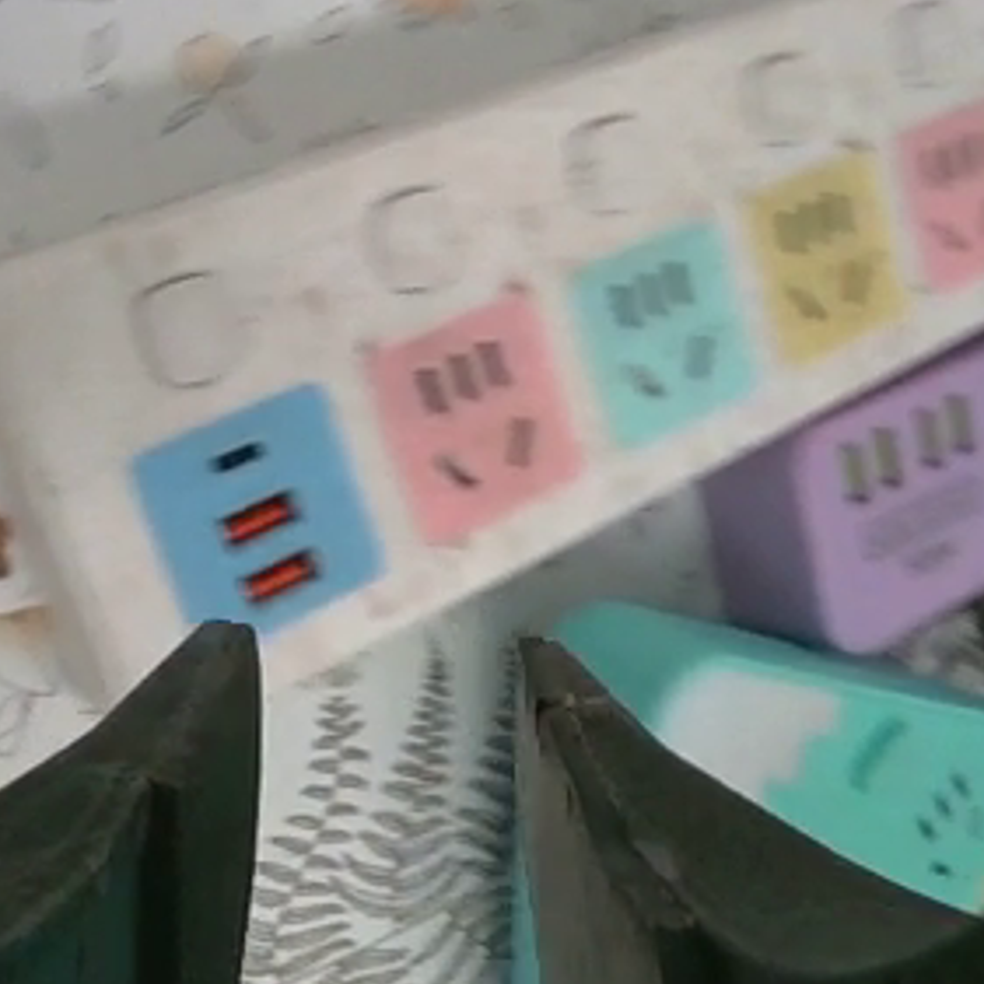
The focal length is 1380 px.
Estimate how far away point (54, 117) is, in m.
0.23
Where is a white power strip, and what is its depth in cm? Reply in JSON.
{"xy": [309, 397], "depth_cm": 21.6}
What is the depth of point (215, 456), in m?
0.21
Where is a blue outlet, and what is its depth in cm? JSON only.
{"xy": [257, 516], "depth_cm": 21.4}
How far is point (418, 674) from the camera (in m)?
0.26
